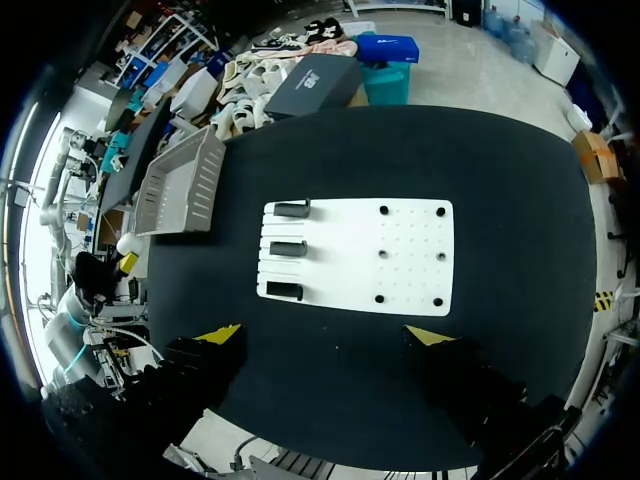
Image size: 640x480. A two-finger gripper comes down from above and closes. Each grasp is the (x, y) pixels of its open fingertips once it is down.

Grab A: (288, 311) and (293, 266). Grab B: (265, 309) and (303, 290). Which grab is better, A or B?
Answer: A

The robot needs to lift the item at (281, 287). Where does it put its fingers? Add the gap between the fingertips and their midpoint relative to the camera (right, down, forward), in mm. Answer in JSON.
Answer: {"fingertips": [[289, 302], [291, 275]], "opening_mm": 42, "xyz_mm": [-51, 57, 310]}

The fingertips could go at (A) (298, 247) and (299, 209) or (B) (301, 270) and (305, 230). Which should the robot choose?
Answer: B

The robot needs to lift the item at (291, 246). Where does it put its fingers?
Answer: [[293, 263], [295, 236]]

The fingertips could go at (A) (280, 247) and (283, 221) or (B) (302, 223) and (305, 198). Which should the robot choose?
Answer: B

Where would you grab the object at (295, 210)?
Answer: [[296, 225], [298, 199]]

